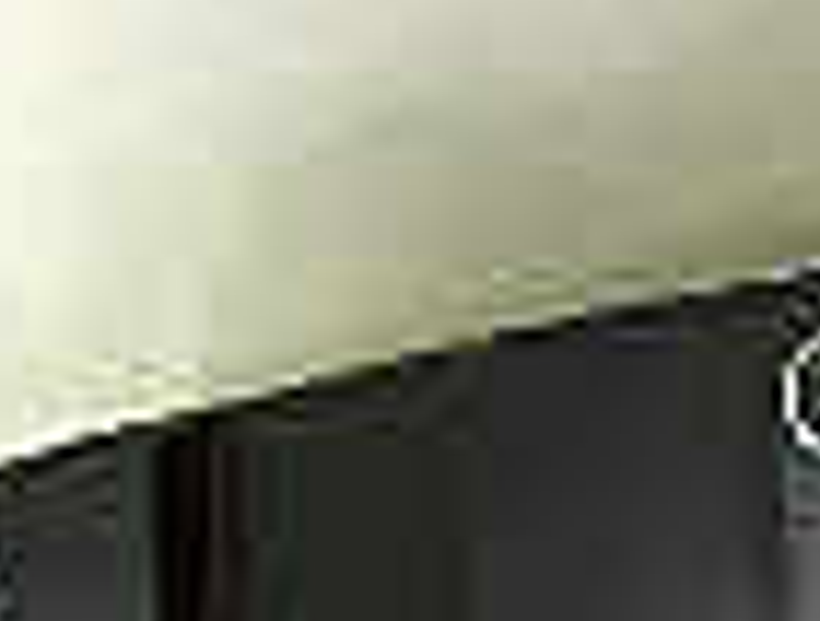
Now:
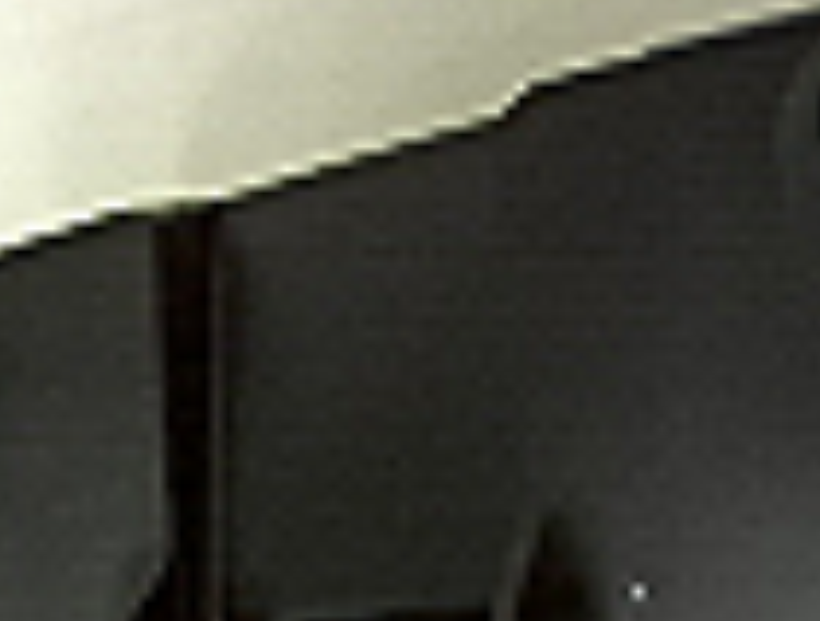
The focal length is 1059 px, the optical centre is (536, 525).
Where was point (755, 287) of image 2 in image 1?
[711, 559]
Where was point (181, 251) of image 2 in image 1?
[179, 467]
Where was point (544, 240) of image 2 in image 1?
[508, 497]
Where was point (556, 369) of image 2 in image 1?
out of view
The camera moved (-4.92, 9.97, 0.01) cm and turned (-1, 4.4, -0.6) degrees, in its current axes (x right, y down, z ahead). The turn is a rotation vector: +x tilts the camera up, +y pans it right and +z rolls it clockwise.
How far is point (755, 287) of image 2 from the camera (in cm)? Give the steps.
In image 1: (711, 559)
Lens distortion: small
With the camera's turn undone = (711, 559) rotated by (1, -4.4, 0.6) degrees = (628, 542)
Parallax in y = 542 - 287 = 255 px
Pixels from centre = 542 - 525 = 17 px
Depth = (focal length * move down - pixels from centre * move ahead) / parallax = (1059 * 9.97 - 17 * 0.01) / 255 = (10558.23 - 0.17) / 255 = 10558.06 / 255 = 41.4 cm
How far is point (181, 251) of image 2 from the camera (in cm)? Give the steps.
In image 1: (179, 467)
Lens distortion: small
With the camera's turn undone = (179, 467) rotated by (1, -4.4, 0.6) degrees = (86, 442)
Parallax in y = 442 - 251 = 191 px
Pixels from centre = 442 - 525 = -83 px
Depth = (focal length * move down - pixels from centre * move ahead) / parallax = (1059 * 9.97 - (-83) * 0.01) / 191 = (10558.23 - (-0.83)) / 191 = 10559.06 / 191 = 55.3 cm
